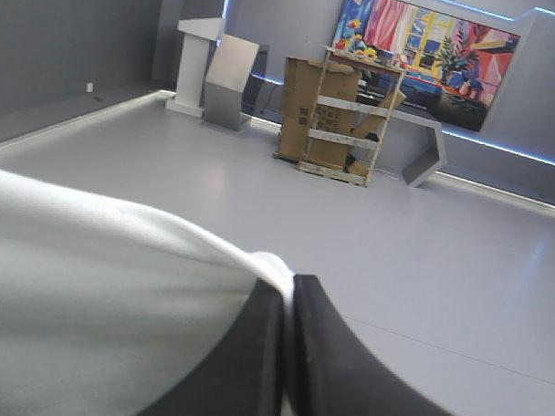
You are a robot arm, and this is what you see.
### Is distance camera to the spot at pixel column 293, row 46 smaller than 8 feet? Answer in JSON.
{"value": false}

### Which of these two is further from the camera: the spot at pixel column 184, row 412, the spot at pixel column 465, row 34? Answer in JSON.
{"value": "spot at pixel column 465, row 34"}

### Compute the depth of the spot at pixel column 214, row 10 in camera coordinates. Report lengths in feet. Answer in JSON.
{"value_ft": 18.0}

### Distance of the spot at pixel column 410, row 83 from the lens in feet? Answer in JSON.
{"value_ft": 16.8}

### Compute the depth of the spot at pixel column 546, row 70 in camera coordinates. Report lengths in feet. Answer in JSON.
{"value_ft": 15.2}

### Could you tell me how far apart the spot at pixel column 465, row 34 and the spot at pixel column 424, row 64 really are in feet? Answer in JSON.
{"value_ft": 1.7}

### How far would I have to move to get from the spot at pixel column 546, row 70 to the spot at pixel column 184, row 412 in a straight line in feet? Answer in JSON.
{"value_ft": 18.2}

